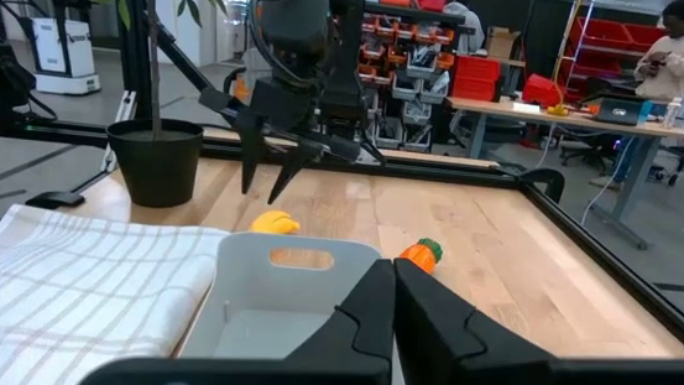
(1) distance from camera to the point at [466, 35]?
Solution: About 2.10 metres
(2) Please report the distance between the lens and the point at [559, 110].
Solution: About 2.11 metres
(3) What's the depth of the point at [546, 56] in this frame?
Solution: About 3.52 metres
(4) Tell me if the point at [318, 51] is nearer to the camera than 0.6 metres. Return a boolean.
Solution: True
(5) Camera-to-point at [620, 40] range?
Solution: About 3.39 metres
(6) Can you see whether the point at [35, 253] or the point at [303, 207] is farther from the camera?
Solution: The point at [303, 207]
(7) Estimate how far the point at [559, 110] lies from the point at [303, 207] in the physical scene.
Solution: About 2.02 metres
